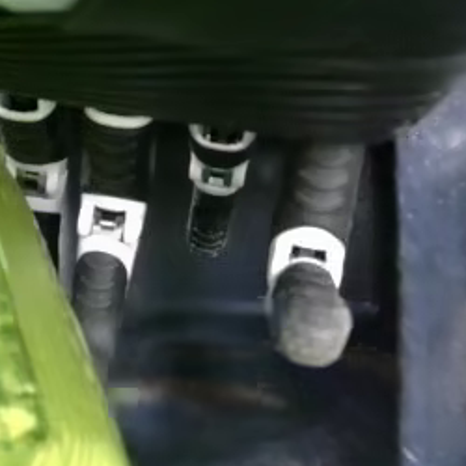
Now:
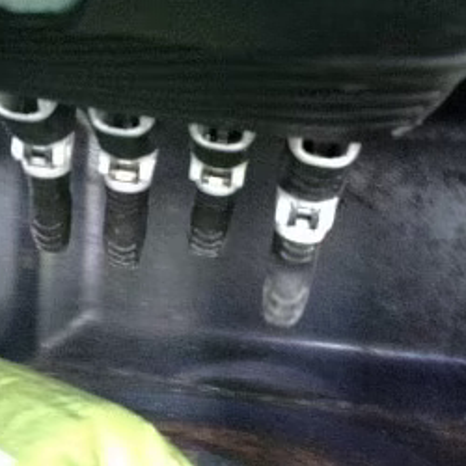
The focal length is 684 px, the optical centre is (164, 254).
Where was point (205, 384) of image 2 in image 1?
[159, 345]
